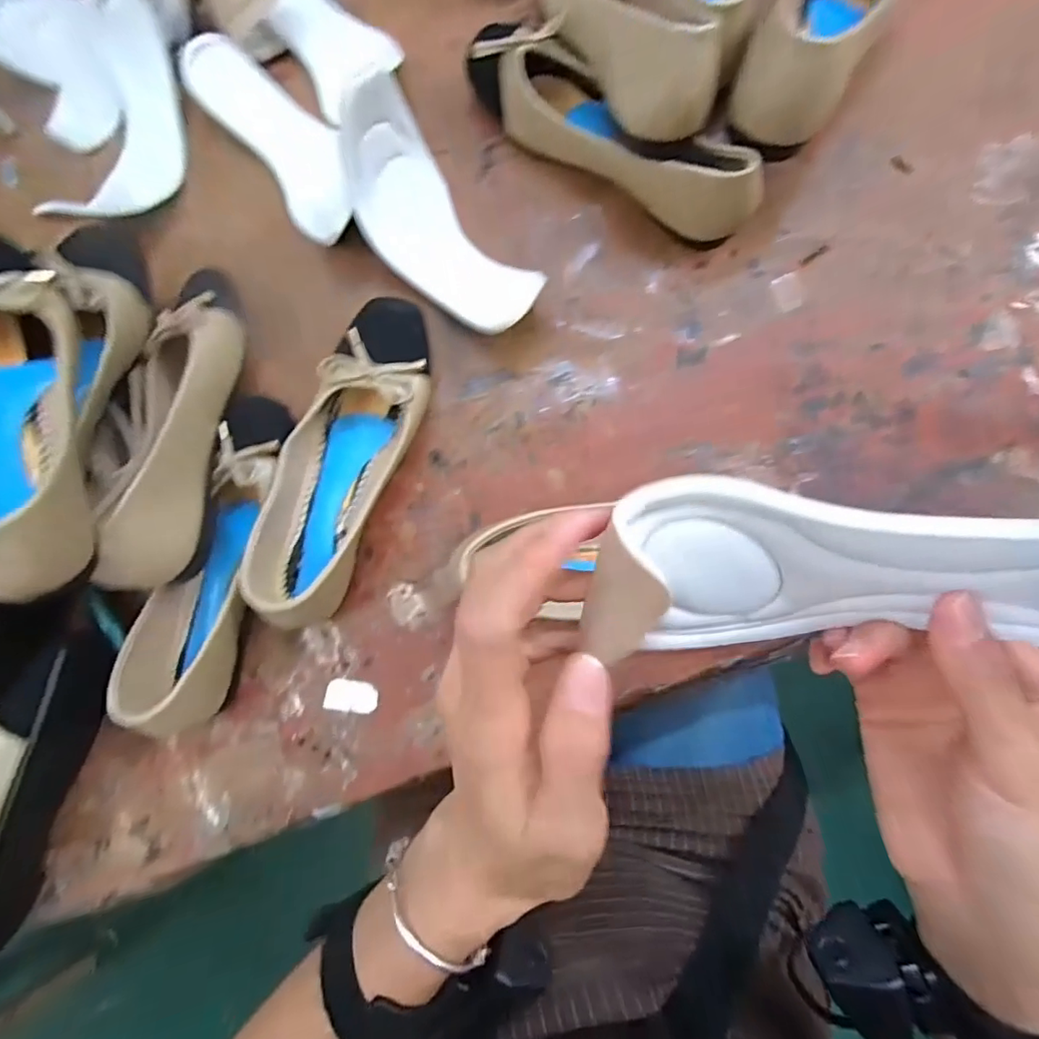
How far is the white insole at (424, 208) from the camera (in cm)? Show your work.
Edges: (342, 103), (510, 328)
True size parallel to the image plane ≈ 20.2 cm
Apparent size = √((510 - 342)² + (328 - 103)²) = 281 px
Focal length ≈ 530 px
Distance = focal length × true size / apparent size = 530 × 20.2 / 281 = 38.1 cm
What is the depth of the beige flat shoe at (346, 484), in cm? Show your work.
Edges: (410, 301), (268, 623)
True size parallel to the image plane ≈ 25.5 cm
Apparent size = √((410 - 268)² + (623 - 301)²) = 352 px
Distance = focal length × true size / apparent size = 530 × 25.5 / 352 = 38.4 cm
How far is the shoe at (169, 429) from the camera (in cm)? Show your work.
Edges: (207, 269), (136, 592)
True size parallel to the image plane ≈ 23.4 cm
Apparent size = √((207 - 136)² + (592 - 269)²) = 331 px
Distance = focal length × true size / apparent size = 530 × 23.4 / 331 = 37.5 cm
